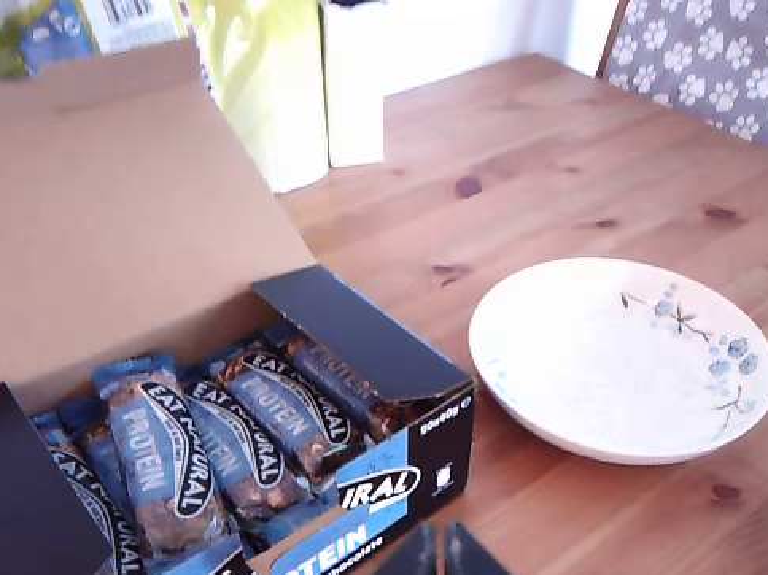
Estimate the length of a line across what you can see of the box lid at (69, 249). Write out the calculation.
Real span ≈ 15.6 cm
Endpoints: (4, 81), (109, 352)
Span in pixels = √((109 - 4)² + (352 - 81)²) = 291 px
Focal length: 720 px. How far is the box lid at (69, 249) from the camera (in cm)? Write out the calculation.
Distance from the camera = focal length · real span / span in pixels = 720 · 15.6 / 291 = 38.6 cm
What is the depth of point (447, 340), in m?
0.53
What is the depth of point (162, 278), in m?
0.40
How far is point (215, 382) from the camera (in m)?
0.39
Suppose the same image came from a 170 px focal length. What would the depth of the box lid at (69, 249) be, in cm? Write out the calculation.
Distance from the camera = focal length · real span / span in pixels = 170 · 15.6 / 291 = 9.1 cm
